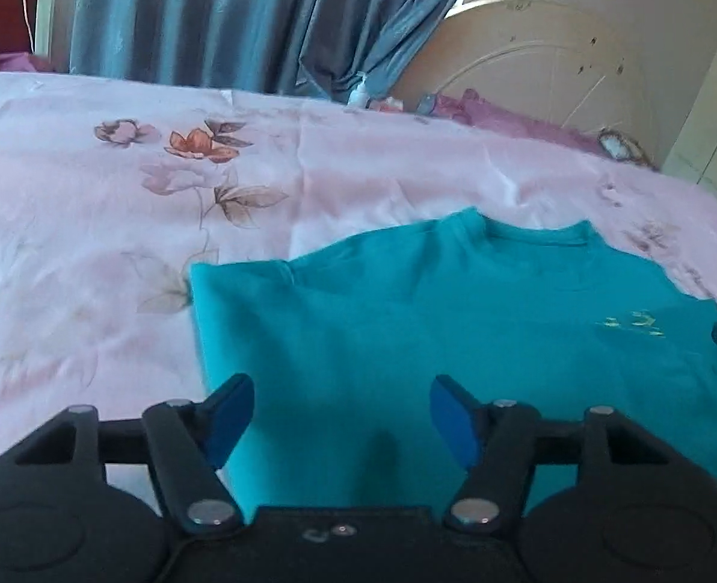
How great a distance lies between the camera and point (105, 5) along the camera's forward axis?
0.998 meters

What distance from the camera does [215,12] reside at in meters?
1.162

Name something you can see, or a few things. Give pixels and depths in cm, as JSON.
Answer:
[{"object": "pink floral bedsheet", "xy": [26, 243], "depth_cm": 19.3}, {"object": "teal cotton T-shirt", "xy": [477, 327], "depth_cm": 25.9}]

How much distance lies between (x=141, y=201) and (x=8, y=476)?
0.720 ft

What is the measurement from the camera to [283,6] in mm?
1195

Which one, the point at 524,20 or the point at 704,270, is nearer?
the point at 704,270

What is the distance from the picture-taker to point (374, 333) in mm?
230

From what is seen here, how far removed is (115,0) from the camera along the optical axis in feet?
3.268

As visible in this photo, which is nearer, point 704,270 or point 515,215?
point 515,215

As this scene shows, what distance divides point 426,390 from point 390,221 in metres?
0.149

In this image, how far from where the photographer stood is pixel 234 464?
152 millimetres

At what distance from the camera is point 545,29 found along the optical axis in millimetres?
1522

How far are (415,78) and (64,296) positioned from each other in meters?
1.618

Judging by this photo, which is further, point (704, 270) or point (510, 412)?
point (704, 270)

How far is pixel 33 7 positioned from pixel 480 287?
154.9 centimetres

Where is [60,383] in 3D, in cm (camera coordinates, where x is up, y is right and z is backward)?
(-3.9, -12.2, -15.2)

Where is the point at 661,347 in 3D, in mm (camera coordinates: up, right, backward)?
(-48, 251, -307)

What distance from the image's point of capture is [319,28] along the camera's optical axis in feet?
4.243
